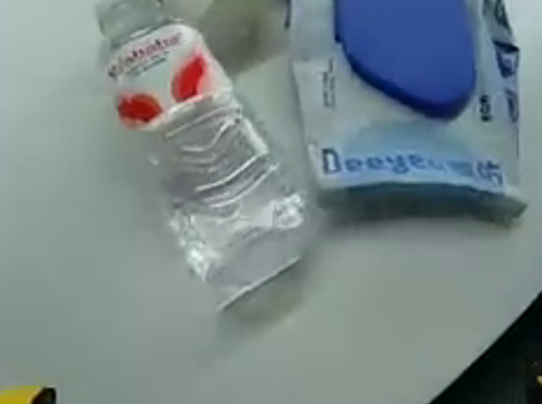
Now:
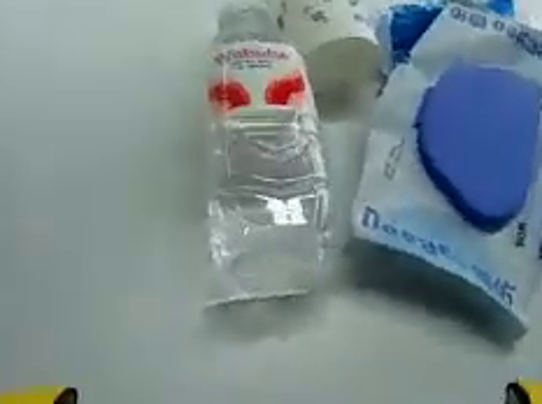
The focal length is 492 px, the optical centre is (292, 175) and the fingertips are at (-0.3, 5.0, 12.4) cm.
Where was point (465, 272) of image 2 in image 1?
[444, 174]
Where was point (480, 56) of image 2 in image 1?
out of view
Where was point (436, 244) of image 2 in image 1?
[405, 158]
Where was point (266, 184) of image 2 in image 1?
[213, 191]
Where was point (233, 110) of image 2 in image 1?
[148, 125]
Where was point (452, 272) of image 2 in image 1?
[430, 182]
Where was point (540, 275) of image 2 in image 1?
[518, 139]
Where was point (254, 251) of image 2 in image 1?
[231, 253]
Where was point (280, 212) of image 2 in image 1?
[239, 204]
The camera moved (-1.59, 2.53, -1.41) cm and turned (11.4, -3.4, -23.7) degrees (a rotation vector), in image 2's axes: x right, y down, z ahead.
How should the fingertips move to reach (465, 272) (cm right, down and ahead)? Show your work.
In image 1: (444, 174)
Lens distortion: large, but it mostly cancels out here
Without the rotation = (444, 174) rotated by (-11.4, 3.4, 23.7) degrees = (448, 343)
Parallax in y = 343 - 272 = 71 px
Pixels from centre = 343 - 175 = 168 px
Depth = (focal length * move down - pixels from centre * move ahead) / parallax = (492 * 2.53 - 168 * (-1.41)) / 71 = (1244.76 - (-236.88)) / 71 = 1481.64 / 71 = 20.9 cm
Right of the camera ≈ 7.8 cm
Down from the camera ≈ 4.4 cm
Offset = (right, down, depth) - fingertips = (7.8, 4.4, 20.9) - (-0.3, 5.0, 12.4) = (8.1, -0.6, 8.5) cm
Between the fingers? no
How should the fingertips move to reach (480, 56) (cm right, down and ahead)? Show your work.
In image 1: out of view, so can't triangulate
Estimated depth ≈ 30.2 cm
Right of the camera ≈ 12.4 cm
Down from the camera ≈ -7.8 cm
Offset = (right, down, depth) - fingertips = (12.4, -7.8, 30.2) - (-0.3, 5.0, 12.4) = (12.7, -12.8, 17.8) cm
Between the fingers? no
